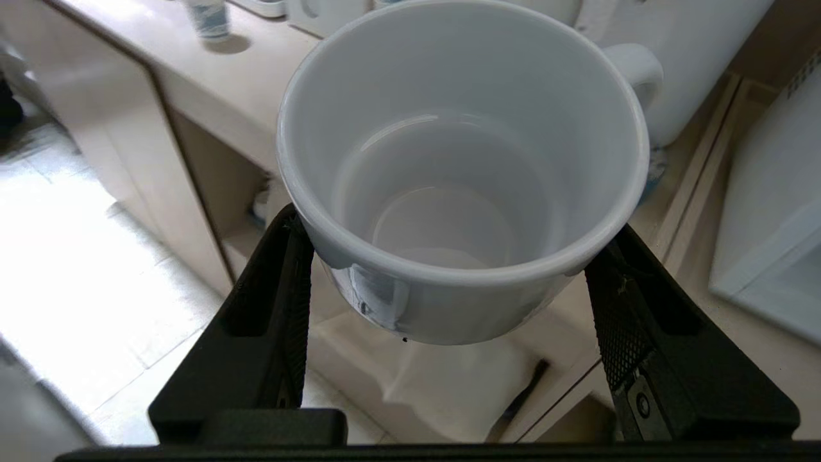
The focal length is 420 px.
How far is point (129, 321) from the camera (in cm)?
134.6
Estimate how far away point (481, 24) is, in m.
0.112
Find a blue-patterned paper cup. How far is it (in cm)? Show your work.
Pixel: (215, 18)
Endpoints: (192, 20), (228, 20)
Apparent size = 228 − 192 = 36 px
Real size ≈ 6.0 cm
Depth = focal length × real size ÷ apparent size = 420 × 6.0 ÷ 36 = 70.0 cm
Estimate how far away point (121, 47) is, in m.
0.757
